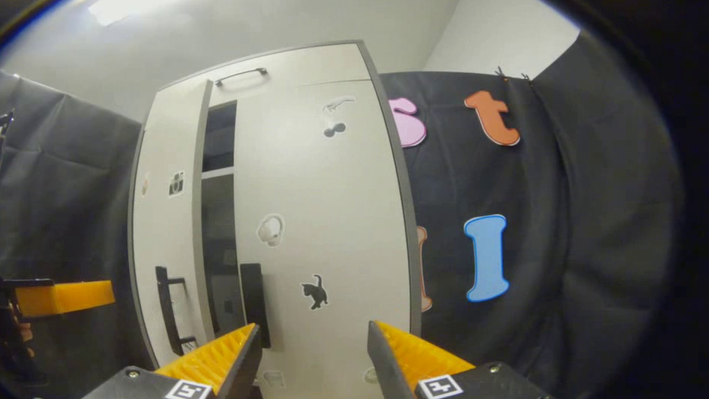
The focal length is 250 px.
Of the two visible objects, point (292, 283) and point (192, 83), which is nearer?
point (292, 283)

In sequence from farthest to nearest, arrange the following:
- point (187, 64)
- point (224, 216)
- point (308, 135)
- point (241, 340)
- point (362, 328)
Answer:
point (187, 64), point (224, 216), point (308, 135), point (362, 328), point (241, 340)

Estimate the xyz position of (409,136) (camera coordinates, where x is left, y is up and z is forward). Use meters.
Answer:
(-0.189, 0.240, 0.788)

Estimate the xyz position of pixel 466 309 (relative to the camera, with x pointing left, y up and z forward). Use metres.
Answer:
(-0.370, -0.369, 0.637)

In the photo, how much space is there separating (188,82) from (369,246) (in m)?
0.61

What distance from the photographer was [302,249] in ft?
1.09

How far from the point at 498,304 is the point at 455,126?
2.204 ft

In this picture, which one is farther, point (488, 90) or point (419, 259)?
point (488, 90)

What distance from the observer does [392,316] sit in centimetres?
30.0

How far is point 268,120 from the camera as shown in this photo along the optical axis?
1.301ft

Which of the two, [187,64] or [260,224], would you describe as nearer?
[260,224]

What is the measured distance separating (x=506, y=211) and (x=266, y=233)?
0.70 metres

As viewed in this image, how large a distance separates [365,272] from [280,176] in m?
0.21

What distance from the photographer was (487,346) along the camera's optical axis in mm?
590

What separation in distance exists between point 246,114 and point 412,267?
16.22 inches

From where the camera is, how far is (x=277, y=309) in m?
0.32

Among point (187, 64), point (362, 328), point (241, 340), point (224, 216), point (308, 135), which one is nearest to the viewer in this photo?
point (241, 340)

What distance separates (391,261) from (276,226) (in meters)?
0.18

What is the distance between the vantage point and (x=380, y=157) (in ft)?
1.18

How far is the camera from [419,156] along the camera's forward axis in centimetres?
76.6

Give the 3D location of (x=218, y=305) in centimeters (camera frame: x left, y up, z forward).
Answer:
(39.4, -35.3, 57.4)

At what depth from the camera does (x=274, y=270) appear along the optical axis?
12.96 inches

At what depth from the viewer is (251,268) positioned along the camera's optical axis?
0.32 meters
